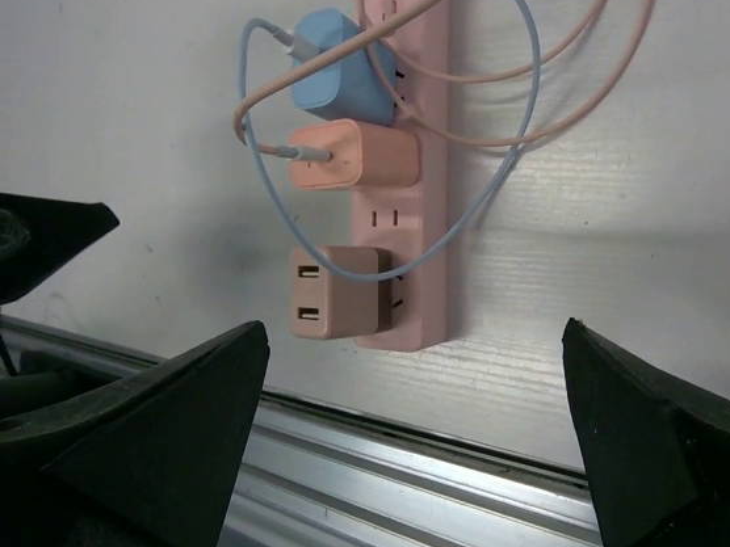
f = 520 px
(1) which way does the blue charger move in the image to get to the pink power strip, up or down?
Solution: down
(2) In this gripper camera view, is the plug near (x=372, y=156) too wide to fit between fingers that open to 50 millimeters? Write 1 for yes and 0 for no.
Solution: 0
